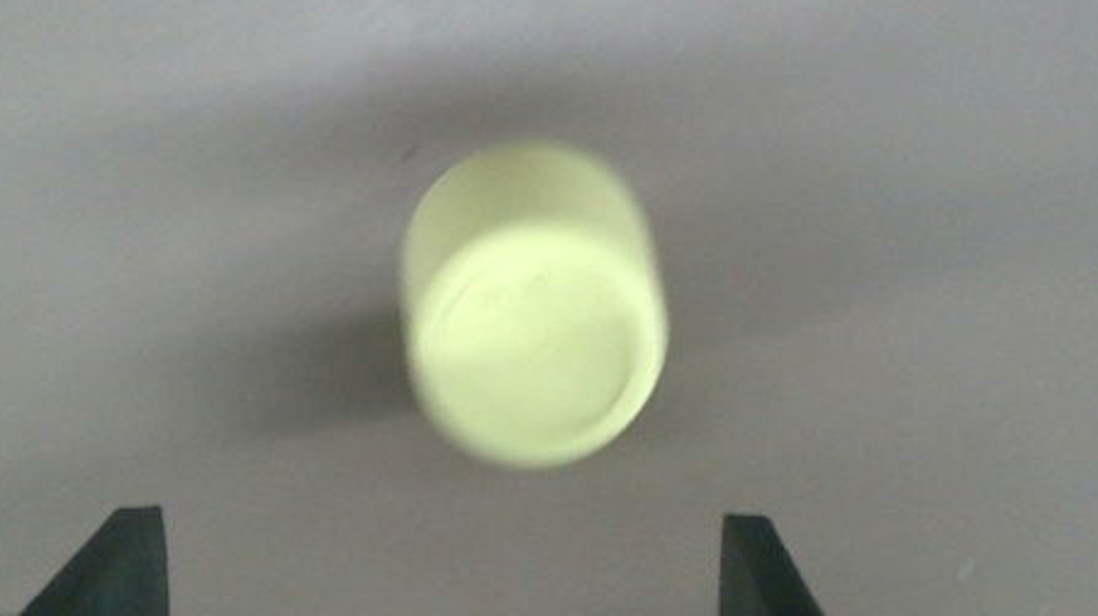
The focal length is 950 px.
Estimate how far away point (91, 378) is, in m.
0.296
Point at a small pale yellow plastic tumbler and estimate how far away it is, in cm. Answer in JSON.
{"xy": [534, 303], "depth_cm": 20.5}
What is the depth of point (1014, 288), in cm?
29.9
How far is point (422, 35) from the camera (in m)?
0.283
